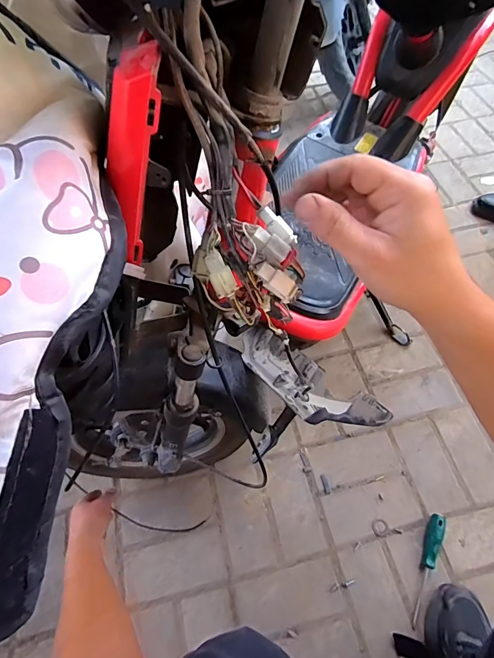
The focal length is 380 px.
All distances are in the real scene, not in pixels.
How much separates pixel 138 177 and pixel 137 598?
0.738m

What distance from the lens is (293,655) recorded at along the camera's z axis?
643 millimetres

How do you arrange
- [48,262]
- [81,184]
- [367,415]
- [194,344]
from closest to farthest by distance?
[48,262] → [81,184] → [194,344] → [367,415]

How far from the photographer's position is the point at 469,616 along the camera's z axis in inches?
24.68

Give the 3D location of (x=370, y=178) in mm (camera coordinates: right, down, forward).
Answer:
(76, -92, 233)

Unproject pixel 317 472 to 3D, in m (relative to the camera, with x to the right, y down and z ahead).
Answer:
(0.149, 0.302, 0.802)

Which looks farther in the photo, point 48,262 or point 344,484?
point 344,484

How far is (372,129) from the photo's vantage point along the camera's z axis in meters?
0.831

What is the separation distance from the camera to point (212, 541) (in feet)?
2.409

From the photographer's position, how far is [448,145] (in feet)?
4.387

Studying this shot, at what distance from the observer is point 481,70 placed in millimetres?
1494

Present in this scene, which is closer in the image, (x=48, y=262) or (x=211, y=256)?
(x=48, y=262)

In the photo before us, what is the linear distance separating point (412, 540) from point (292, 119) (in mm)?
1415

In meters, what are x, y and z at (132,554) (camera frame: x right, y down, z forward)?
(-0.221, 0.434, 0.731)

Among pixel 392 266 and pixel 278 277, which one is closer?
pixel 392 266

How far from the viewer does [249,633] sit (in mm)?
438

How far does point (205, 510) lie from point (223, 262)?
24.90 inches

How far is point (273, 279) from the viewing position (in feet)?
0.957

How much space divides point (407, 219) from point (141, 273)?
0.697 ft

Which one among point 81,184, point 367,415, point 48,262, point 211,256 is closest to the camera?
point 48,262

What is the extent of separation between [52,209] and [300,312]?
0.461m

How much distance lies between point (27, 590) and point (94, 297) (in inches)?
7.50

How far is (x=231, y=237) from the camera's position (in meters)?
0.293
